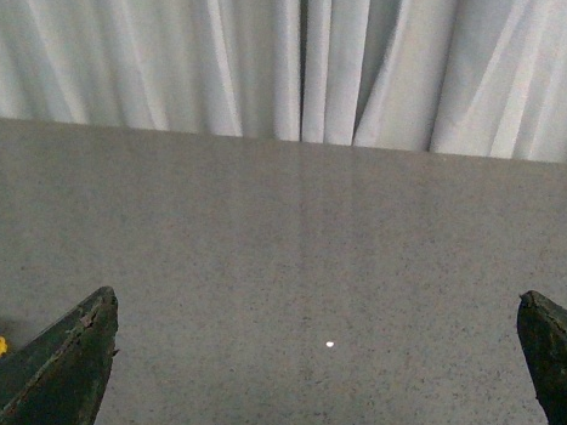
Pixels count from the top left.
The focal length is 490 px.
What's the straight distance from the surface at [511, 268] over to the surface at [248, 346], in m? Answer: Around 0.259 m
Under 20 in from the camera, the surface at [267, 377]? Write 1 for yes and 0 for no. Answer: 1
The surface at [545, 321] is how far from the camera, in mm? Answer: Around 90 mm
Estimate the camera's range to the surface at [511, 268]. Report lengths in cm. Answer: Around 45.9 cm
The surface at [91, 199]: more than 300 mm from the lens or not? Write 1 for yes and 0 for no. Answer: 1
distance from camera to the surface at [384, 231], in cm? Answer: Around 51.2 cm
